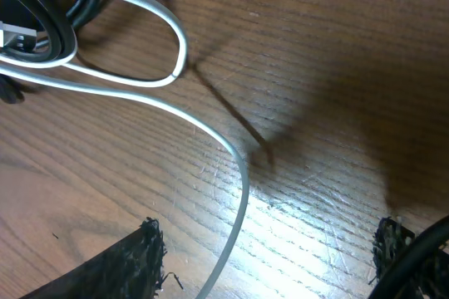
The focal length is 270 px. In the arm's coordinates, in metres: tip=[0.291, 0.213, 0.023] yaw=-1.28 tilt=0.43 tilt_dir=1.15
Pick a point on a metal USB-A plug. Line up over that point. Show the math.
Metal USB-A plug: pixel (17, 36)
Spot straight below the gripper: (286, 212)
Offset right in the picture ≈ -0.149 m
Offset up in the picture ≈ 0.086 m
Picture right, in the arm's axes = (cos(yaw), sin(yaw)) = (cos(-1.28), sin(-1.28)) = (0.287, -0.958)
Picture up, in the arm's axes = (-sin(yaw), cos(yaw)) = (0.958, 0.287)
Move = offset right × picture right + offset up × picture up = -0.149 × (0.287, -0.958) + 0.086 × (0.958, 0.287) = (0.040, 0.167) m
Goal = tip + move = (0.291, 0.213) + (0.040, 0.167) = (0.331, 0.380) m
Distance to move = √(0.040² + 0.167²) = 0.172 m
Lined up already (within 0.02 m)? 0.172 ≥ 0.02, so no
